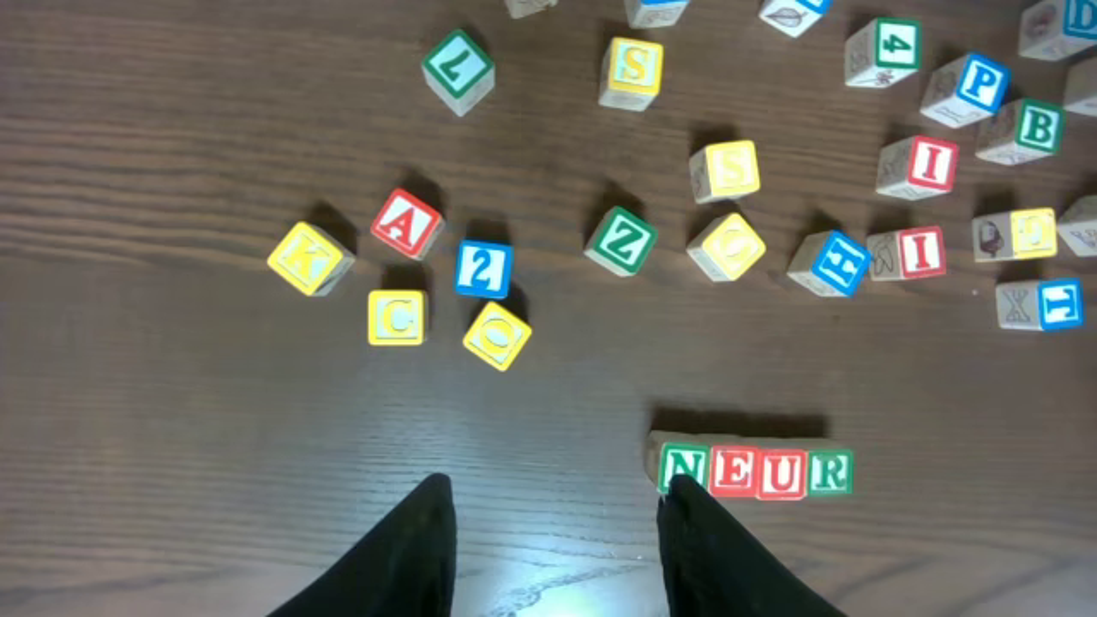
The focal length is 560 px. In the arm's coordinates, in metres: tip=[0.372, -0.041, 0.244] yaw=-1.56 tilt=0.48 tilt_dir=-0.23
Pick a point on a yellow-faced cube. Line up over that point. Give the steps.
Yellow-faced cube: pixel (497, 336)
Where the gripper would land: (503, 371)
Gap right in the picture ≈ -0.003 m
Gap up in the picture ≈ 0.020 m
Picture right, in the arm's axes = (cos(yaw), sin(yaw)) = (cos(-1.56), sin(-1.56)) = (0.011, -1.000)
Picture up, in the arm's axes = (-sin(yaw), cos(yaw)) = (1.000, 0.011)
Move = gap right · picture right + gap up · picture up = -0.003 · (0.011, -1.000) + 0.020 · (1.000, 0.011) = (0.020, 0.003) m
New position = tip + move = (0.372, -0.041) + (0.020, 0.003) = (0.392, -0.038) m
Distance to move = √(0.020² + 0.003²) = 0.02022 m
Lined up before the move (within 0.02 m)? 0.02022 ≥ 0.02, so no
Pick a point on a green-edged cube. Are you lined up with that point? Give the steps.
Green-edged cube: pixel (623, 240)
Where the gripper would land: (503, 371)
Gap right in the picture ≈ 0.068 m
Gap up in the picture ≈ 0.074 m
Picture right, in the arm's axes = (cos(yaw), sin(yaw)) = (cos(-1.56), sin(-1.56)) = (0.011, -1.000)
Picture up, in the arm's axes = (-sin(yaw), cos(yaw)) = (1.000, 0.011)
Move = gap right · picture right + gap up · picture up = 0.068 · (0.011, -1.000) + 0.074 · (1.000, 0.011) = (0.075, -0.067) m
New position = tip + move = (0.372, -0.041) + (0.075, -0.067) = (0.447, -0.108) m
Distance to move = √(0.075² + (-0.067)²) = 0.101 m
Lined up (within 0.02 m)? 0.101 ≥ 0.02, so no
